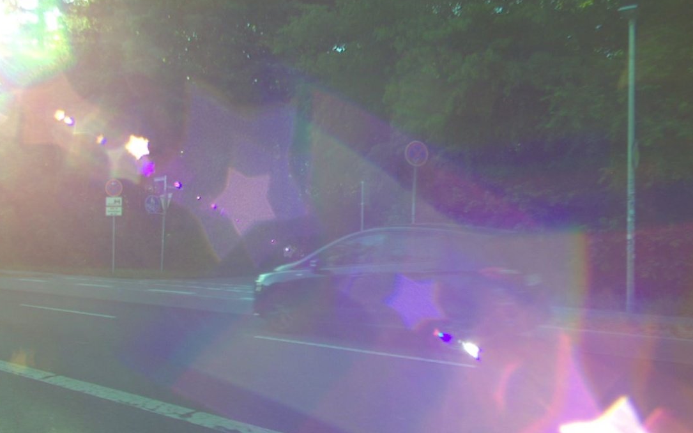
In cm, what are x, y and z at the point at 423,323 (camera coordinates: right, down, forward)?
(85, 121, 762)

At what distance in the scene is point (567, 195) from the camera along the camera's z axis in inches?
635

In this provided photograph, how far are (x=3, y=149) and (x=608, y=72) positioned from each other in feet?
78.8

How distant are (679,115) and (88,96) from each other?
61.6 feet

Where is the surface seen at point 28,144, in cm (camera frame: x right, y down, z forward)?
(-1445, -321, 2720)

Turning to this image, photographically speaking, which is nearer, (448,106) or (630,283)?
(630,283)

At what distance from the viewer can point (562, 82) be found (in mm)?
17121

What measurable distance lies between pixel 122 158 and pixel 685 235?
1789 cm

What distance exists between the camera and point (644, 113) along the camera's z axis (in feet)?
48.2

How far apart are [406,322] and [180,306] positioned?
601 centimetres

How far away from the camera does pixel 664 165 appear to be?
13635 millimetres

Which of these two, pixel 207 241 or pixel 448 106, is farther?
pixel 207 241

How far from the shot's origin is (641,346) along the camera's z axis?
6.61 meters

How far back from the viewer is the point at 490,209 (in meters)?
15.5

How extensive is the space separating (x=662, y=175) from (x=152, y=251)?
58.6ft

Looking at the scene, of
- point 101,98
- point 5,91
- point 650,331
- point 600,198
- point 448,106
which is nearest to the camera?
point 650,331

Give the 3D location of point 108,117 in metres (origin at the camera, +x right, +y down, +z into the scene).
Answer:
(-8.92, -3.60, 22.81)

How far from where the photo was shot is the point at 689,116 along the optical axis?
14.4 m

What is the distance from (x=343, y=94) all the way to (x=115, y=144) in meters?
9.17

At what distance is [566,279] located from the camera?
266 inches

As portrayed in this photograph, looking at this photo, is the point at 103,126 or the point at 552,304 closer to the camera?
the point at 552,304

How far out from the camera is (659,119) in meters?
14.5

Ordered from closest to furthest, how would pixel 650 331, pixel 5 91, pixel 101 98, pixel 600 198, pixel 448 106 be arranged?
pixel 650 331 → pixel 600 198 → pixel 448 106 → pixel 101 98 → pixel 5 91
